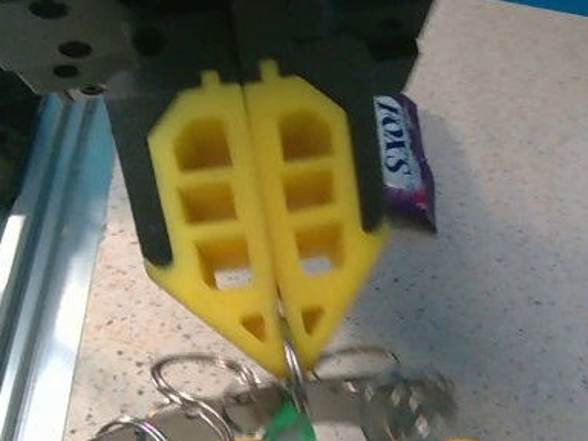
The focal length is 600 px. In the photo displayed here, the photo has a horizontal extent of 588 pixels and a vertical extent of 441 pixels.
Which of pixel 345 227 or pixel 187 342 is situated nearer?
pixel 345 227

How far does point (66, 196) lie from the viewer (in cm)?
40.9

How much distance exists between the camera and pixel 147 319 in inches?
13.99

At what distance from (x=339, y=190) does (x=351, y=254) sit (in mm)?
14

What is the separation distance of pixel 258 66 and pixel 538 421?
0.320 m

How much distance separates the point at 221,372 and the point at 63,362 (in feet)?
0.279

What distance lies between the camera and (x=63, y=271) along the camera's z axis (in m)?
0.371

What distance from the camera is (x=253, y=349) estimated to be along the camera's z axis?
12.4 centimetres

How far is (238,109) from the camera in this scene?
120 mm

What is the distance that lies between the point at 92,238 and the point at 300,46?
300 mm

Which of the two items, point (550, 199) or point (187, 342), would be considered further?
point (550, 199)

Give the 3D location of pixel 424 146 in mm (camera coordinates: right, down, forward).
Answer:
(108, -61, 490)

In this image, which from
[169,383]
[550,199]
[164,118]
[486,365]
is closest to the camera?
[164,118]

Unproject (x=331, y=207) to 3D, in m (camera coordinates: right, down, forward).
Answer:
(0.008, -0.003, 0.123)

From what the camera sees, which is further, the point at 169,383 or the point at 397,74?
the point at 169,383

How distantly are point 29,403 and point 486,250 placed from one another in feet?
1.015

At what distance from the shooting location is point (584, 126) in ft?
1.796

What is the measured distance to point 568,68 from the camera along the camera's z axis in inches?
23.78

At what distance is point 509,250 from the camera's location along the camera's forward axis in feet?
1.429

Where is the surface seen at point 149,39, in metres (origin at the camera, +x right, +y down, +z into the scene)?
(-0.029, -0.037, 0.127)

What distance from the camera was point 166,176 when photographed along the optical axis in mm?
119

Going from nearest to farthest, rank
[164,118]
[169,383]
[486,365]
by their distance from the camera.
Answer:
1. [164,118]
2. [169,383]
3. [486,365]
